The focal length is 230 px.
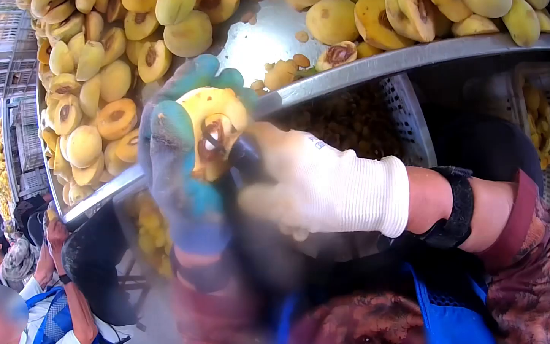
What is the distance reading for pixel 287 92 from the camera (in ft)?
0.67

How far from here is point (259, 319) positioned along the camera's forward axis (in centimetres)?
21.5

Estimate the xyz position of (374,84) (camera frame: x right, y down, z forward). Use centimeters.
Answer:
(25.7, -23.2, 54.1)

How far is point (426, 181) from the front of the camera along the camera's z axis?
124 millimetres

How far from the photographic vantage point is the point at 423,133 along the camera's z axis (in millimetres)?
324

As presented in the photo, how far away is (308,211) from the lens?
13.8cm

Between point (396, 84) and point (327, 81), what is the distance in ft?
0.79

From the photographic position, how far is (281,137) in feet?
0.50

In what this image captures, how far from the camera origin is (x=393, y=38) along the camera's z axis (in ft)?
0.58

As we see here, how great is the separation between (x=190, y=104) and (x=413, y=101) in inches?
13.59

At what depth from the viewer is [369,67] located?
0.18 m

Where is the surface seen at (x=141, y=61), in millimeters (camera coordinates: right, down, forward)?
(-190, -161, 268)

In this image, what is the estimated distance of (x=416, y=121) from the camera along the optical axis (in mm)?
328

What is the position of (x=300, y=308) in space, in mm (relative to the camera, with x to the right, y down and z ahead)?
(26, 135, 204)
